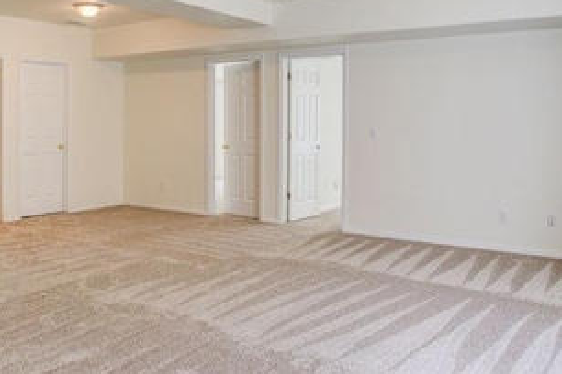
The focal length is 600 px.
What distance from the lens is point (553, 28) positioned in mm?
5787

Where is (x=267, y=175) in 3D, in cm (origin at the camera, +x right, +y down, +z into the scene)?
(-20, -16, 753)

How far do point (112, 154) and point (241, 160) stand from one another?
199 centimetres

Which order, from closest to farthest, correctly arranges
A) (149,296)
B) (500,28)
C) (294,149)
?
(149,296)
(500,28)
(294,149)

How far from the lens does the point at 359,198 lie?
6.88 m

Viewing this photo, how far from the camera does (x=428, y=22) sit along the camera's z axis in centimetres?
565

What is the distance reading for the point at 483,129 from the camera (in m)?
6.19

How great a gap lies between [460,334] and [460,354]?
33cm

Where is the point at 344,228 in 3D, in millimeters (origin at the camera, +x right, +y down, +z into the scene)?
(665, 451, 6956)

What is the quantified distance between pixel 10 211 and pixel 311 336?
4890mm

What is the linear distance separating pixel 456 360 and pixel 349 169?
3.68 m

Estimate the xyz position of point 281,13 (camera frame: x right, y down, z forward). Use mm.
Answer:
(-9, -1849, 6346)

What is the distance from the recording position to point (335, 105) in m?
8.57

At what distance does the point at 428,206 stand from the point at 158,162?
12.1 ft

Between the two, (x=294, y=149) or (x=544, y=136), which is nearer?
(x=544, y=136)

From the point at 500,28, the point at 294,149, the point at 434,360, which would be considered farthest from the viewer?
the point at 294,149

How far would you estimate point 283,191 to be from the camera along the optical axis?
292 inches

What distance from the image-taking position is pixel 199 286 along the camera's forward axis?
4.48 m

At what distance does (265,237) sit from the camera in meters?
6.48

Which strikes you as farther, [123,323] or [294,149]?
[294,149]

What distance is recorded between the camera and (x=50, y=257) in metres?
5.17

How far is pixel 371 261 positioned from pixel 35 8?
14.4ft

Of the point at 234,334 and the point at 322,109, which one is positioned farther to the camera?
the point at 322,109
